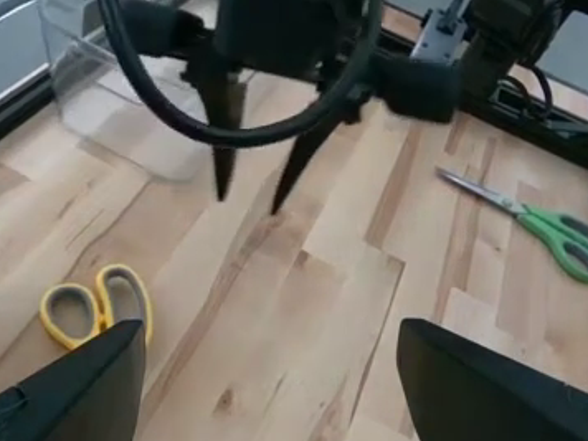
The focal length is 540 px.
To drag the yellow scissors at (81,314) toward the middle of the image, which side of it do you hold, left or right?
right
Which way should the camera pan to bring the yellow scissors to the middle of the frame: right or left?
left
